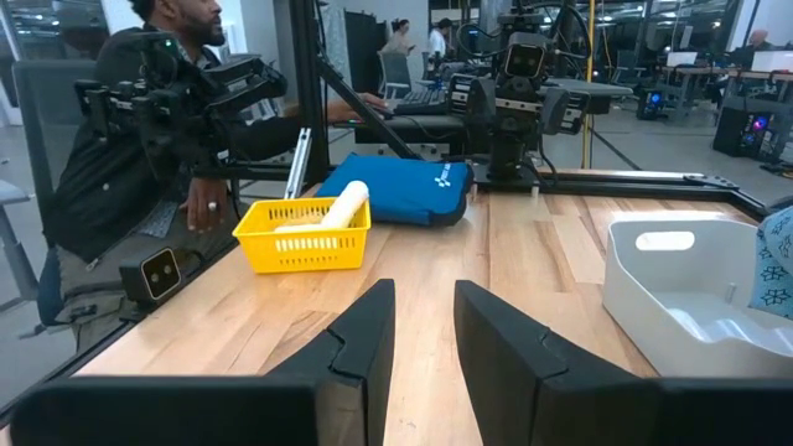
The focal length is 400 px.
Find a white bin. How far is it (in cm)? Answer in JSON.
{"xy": [678, 285], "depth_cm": 42.2}
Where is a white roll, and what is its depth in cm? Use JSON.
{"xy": [353, 197], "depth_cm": 51.0}
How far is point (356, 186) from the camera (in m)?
0.520
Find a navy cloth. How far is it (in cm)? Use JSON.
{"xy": [419, 190], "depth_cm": 57.6}
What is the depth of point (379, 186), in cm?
59.3
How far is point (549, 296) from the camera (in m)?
0.420
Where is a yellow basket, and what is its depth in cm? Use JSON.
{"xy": [315, 249], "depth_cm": 46.0}
